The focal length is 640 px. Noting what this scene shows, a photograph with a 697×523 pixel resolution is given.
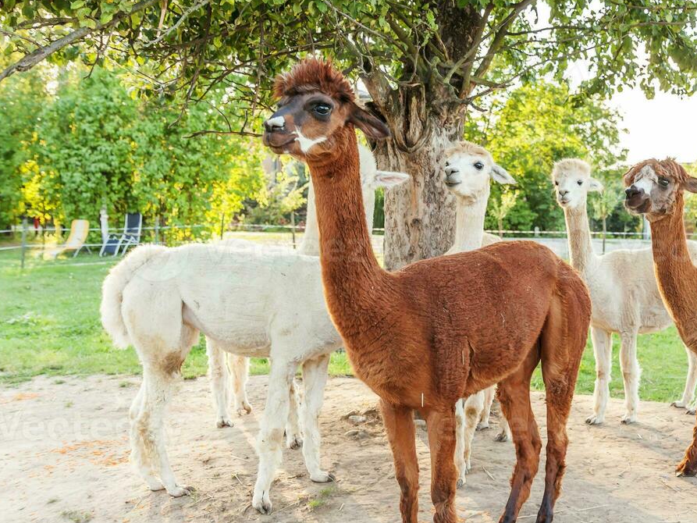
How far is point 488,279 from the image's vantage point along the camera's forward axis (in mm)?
3349

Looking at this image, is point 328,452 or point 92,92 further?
point 92,92

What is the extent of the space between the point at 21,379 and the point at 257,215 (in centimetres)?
2882

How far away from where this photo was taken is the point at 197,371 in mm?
8335

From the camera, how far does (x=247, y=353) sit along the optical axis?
4.71 meters

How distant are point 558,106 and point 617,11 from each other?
25.2 feet

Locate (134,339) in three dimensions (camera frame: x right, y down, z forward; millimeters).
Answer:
(-1430, 528, 4480)

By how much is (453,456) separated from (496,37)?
3673mm

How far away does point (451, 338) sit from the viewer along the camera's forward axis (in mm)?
3087

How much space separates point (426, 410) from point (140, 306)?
2.24 meters

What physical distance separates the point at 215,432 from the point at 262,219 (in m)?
30.7

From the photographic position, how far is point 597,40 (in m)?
6.27

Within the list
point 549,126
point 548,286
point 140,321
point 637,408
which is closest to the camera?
point 548,286

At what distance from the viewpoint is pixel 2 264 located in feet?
62.1

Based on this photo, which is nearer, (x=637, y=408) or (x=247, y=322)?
(x=247, y=322)

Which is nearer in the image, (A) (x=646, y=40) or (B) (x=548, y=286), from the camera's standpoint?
(B) (x=548, y=286)

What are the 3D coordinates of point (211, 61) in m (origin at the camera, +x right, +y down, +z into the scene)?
(-1.16, -1.72, 5.67)

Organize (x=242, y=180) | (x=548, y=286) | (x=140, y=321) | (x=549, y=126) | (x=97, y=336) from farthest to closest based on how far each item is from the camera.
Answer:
(x=242, y=180)
(x=549, y=126)
(x=97, y=336)
(x=140, y=321)
(x=548, y=286)

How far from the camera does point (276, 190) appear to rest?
34.4m

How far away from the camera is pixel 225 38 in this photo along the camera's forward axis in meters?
5.58

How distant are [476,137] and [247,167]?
1510 centimetres

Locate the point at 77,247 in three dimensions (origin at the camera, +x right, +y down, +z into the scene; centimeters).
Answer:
(-810, -42, 2026)

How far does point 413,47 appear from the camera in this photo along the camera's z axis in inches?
197
